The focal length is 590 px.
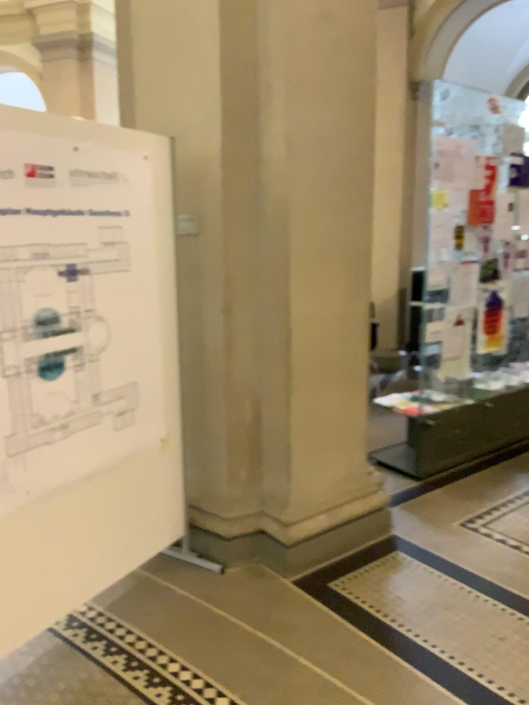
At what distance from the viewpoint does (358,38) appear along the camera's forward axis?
2635 millimetres

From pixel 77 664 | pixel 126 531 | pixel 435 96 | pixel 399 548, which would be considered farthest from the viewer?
pixel 435 96

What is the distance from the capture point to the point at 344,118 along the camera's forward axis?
8.69ft

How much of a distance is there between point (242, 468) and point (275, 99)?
167 cm

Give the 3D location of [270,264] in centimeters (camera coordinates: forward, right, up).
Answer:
(265, 2, 38)

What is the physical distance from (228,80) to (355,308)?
1.16m

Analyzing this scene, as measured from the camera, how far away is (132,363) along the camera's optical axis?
2406 mm

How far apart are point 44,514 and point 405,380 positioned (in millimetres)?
3005

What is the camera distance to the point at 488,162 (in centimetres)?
374

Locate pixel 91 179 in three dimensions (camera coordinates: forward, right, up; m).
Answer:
(2.13, -0.63, 0.62)

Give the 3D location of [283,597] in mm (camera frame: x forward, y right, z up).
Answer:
(2547, 78, -1060)

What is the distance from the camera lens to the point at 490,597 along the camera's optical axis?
2.53m

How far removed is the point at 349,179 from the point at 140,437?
148 cm

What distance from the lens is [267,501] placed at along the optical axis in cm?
288

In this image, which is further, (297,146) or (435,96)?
(435,96)

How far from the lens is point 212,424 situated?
2828 millimetres

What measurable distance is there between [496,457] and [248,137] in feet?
9.53

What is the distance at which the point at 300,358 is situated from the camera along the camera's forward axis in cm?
268

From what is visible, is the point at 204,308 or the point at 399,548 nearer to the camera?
the point at 204,308

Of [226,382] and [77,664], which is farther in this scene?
[226,382]

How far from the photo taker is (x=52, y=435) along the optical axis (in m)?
2.08

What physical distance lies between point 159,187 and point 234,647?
6.02 ft

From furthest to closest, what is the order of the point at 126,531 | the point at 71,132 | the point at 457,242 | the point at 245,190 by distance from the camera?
the point at 457,242, the point at 245,190, the point at 126,531, the point at 71,132
